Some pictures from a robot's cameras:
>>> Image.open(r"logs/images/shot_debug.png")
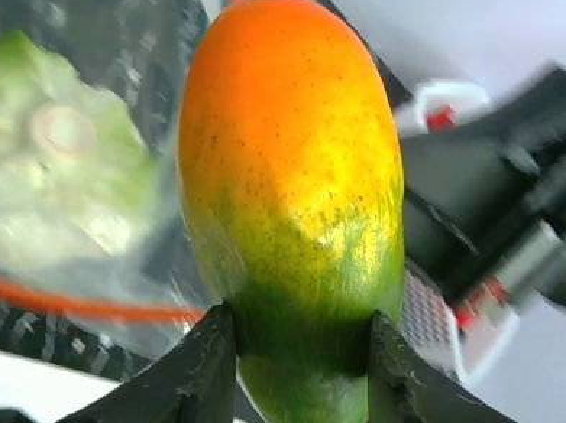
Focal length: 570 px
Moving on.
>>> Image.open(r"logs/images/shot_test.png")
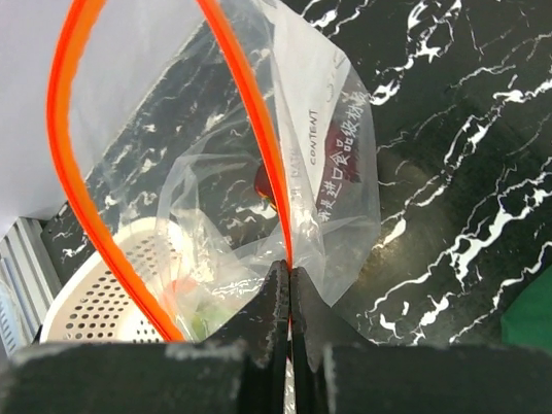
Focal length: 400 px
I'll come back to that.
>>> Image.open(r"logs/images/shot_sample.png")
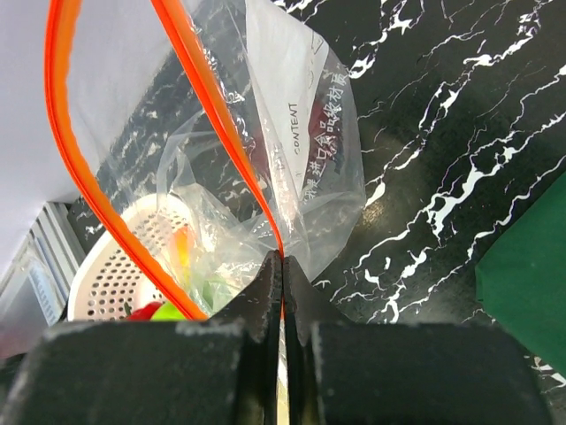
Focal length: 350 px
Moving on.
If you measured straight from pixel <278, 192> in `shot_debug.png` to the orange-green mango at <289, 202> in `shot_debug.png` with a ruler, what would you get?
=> 3 mm
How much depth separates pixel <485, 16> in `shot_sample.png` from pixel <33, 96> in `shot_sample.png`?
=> 182 mm
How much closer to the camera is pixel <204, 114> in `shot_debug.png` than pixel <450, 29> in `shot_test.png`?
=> 220 mm
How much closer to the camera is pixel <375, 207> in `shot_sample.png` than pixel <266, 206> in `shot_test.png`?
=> 87 mm
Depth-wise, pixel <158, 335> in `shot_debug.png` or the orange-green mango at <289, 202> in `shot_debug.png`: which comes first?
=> the orange-green mango at <289, 202> in `shot_debug.png`
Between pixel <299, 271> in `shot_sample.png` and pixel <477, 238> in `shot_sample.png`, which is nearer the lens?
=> pixel <299, 271> in `shot_sample.png`
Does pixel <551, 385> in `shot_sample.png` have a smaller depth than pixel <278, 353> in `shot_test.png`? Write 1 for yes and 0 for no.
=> 0
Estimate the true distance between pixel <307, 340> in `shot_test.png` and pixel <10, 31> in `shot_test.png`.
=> 522 mm
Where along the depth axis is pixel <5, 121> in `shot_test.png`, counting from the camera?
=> 520 mm
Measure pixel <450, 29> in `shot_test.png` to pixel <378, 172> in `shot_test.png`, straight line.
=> 137 mm
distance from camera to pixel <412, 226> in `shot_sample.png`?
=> 307 mm
